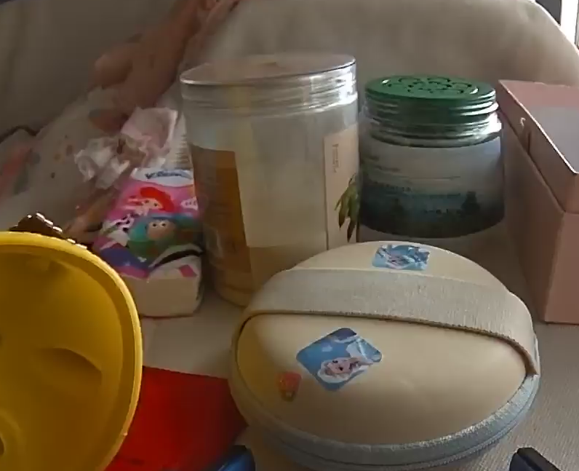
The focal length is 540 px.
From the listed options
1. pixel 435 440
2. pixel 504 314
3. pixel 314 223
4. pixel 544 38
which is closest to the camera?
pixel 435 440

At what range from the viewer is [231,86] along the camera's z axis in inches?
7.96

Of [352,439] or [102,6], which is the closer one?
[352,439]

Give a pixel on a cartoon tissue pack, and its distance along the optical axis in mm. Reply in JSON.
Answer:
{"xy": [156, 247], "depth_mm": 256}

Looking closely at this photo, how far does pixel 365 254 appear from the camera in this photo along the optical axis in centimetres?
19.8

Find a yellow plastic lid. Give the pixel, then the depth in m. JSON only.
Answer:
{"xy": [1, 374], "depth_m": 0.158}

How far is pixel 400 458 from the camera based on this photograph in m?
0.134

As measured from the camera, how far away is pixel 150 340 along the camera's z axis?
229mm

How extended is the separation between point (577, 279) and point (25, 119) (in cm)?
99.4

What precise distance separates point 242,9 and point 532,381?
0.337 m

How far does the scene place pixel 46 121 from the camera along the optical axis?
942mm

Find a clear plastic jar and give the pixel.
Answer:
(270, 170)

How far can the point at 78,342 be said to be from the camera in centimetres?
15.3

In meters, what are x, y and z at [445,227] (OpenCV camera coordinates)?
(0.072, -0.005, 0.247)

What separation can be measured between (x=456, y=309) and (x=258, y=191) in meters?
0.092

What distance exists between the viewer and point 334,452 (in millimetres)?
138

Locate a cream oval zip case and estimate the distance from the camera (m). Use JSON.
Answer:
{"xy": [385, 359], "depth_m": 0.145}

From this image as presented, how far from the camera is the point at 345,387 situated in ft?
0.461

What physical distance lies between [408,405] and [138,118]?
0.931 ft

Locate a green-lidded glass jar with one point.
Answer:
[432,156]

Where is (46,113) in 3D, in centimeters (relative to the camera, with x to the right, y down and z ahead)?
(-46.0, -24.2, 93.9)

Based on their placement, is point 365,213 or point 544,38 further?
point 544,38
